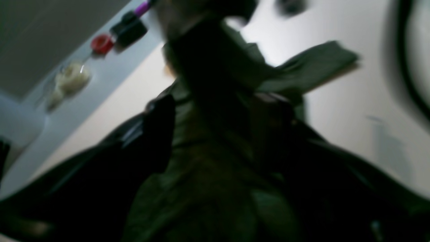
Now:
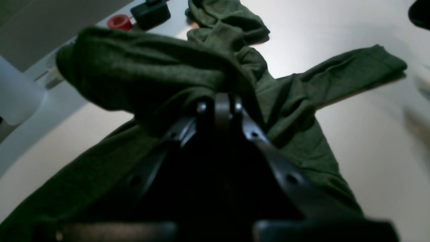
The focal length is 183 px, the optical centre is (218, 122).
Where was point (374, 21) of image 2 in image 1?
[330, 16]
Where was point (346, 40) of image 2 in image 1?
[304, 38]
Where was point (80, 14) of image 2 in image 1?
[64, 39]
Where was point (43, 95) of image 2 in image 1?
[44, 120]
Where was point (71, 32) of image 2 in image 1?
[59, 56]
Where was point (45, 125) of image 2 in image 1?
[51, 147]
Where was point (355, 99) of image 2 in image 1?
[310, 95]
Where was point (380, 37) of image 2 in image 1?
[334, 32]
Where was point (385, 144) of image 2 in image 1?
[332, 133]
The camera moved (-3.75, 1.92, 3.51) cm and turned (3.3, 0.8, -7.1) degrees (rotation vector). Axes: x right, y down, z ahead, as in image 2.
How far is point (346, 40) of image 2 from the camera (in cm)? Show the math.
Match in image 1: (304, 38)
Lens distortion: small
Corrected for the turn = (304, 38) rotated by (-3.3, -0.8, 7.1) degrees = (308, 62)
Shift in x = 308 - 346 = -38 px
Pixels from centre = 308 - 218 = 90 px
Depth = (focal length × move right - pixels from centre × move ahead) / shift = (183 × (-3.75) - 90 × 3.51) / (-38) = (-686.25 - 315.9) / (-38) = -1002.15 / (-38) = 26.4 cm
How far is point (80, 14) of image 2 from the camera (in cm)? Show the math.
Match in image 1: (64, 39)
Lens distortion: small
Corrected for the turn = (64, 39) rotated by (-3.3, -0.8, 7.1) degrees = (75, 32)
Shift in y = 32 - 14 = 18 px
Pixels from centre = 32 - 122 = -90 px
Depth = (focal length × move down - pixels from centre × move ahead) / shift = (183 × 1.92 - (-90) × 3.51) / 18 = (351.36 - (-315.9)) / 18 = 667.26 / 18 = 37.1 cm
